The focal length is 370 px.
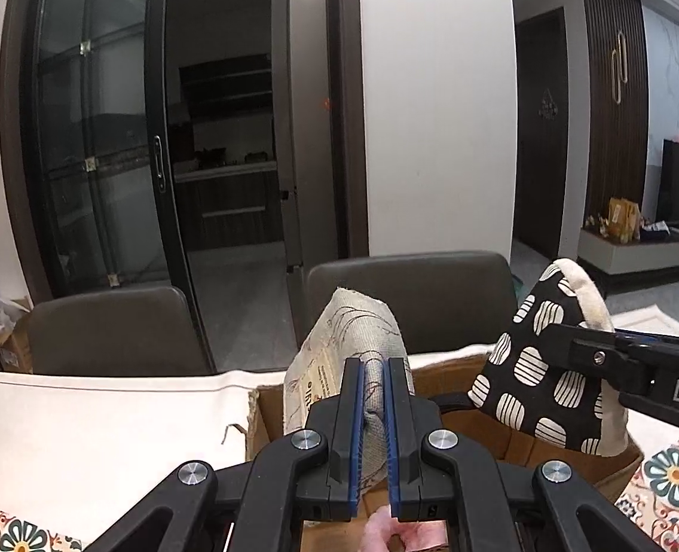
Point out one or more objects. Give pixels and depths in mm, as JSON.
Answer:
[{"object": "white runner", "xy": [79, 425], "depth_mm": 403}, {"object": "beige printed cloth mitt", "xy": [348, 341], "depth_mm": 143}, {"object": "spotted mitt", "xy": [545, 383], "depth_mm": 142}]

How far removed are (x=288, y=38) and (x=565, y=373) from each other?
1531 millimetres

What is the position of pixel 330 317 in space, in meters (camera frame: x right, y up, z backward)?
(-0.004, -0.019, -0.165)

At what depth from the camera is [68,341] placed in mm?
528

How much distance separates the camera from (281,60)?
1.30 metres

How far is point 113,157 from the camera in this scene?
4.038ft

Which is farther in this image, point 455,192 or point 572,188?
point 572,188

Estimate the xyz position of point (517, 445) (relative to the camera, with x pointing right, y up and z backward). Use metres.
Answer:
(0.169, -0.166, -0.299)

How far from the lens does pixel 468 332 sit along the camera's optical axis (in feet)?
1.96

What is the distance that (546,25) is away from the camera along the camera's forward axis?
6.992 ft

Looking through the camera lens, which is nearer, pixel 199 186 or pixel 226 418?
pixel 226 418

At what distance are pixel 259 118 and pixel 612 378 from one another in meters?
3.53

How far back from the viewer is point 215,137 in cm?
323.4

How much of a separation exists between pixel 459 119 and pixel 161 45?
116.5cm

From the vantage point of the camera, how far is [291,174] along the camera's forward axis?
4.852ft

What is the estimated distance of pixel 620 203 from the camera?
1.92 metres

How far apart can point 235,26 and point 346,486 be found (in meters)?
3.60
